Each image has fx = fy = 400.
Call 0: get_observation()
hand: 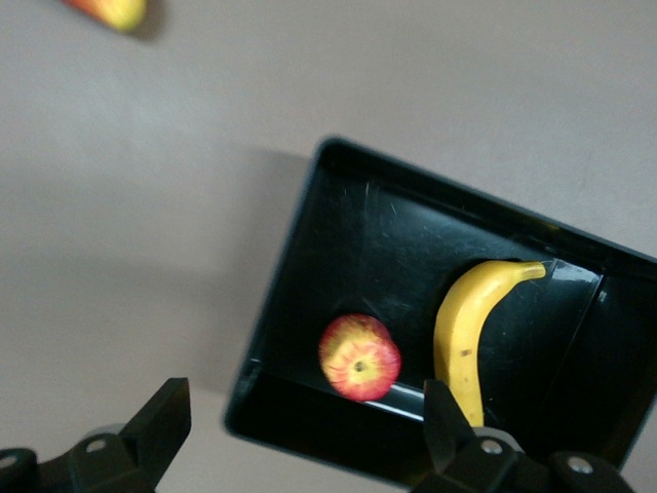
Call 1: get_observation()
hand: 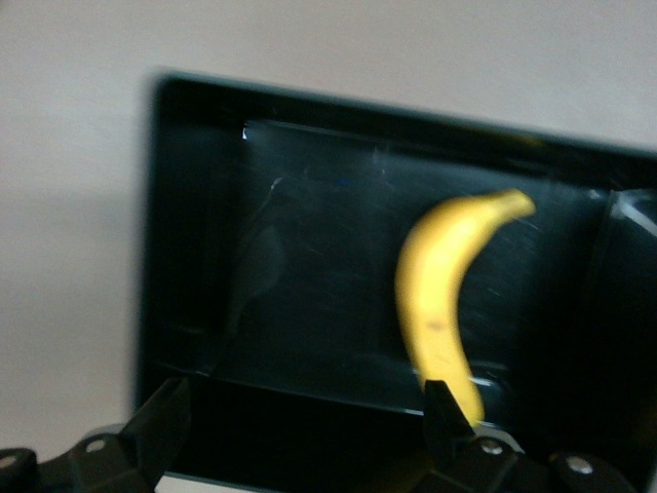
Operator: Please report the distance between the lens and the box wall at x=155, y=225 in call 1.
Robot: 21.9 cm
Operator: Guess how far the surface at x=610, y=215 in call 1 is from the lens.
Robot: 29.8 cm
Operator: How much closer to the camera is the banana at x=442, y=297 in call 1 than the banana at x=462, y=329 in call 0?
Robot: 8.2 cm
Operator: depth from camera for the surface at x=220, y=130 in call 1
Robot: 28.9 cm
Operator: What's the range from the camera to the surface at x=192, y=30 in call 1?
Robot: 28.8 cm
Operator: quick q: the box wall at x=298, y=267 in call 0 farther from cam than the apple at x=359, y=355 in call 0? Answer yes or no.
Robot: yes
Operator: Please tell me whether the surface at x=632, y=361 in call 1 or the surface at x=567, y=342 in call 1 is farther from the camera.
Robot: the surface at x=567, y=342 in call 1
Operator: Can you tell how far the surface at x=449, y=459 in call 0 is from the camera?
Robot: 11.6 cm
